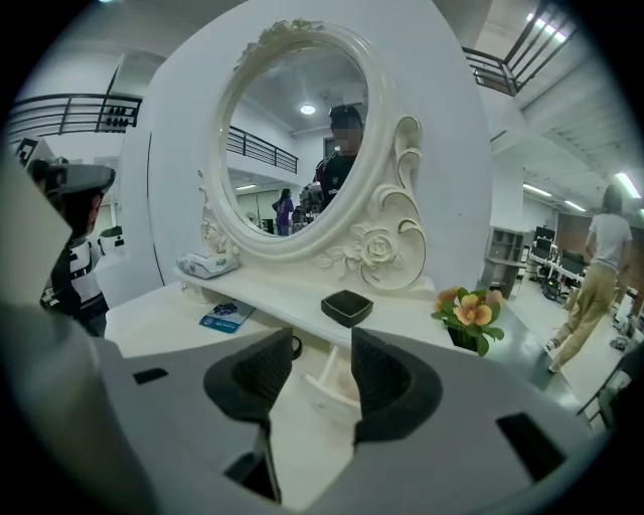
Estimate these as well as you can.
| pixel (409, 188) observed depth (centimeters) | 21.5 |
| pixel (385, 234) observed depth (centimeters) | 24.6 |
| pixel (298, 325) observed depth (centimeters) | 22.0 |
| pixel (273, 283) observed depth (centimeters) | 34.0 |
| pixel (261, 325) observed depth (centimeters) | 32.3 |
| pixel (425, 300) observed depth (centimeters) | 24.8 |
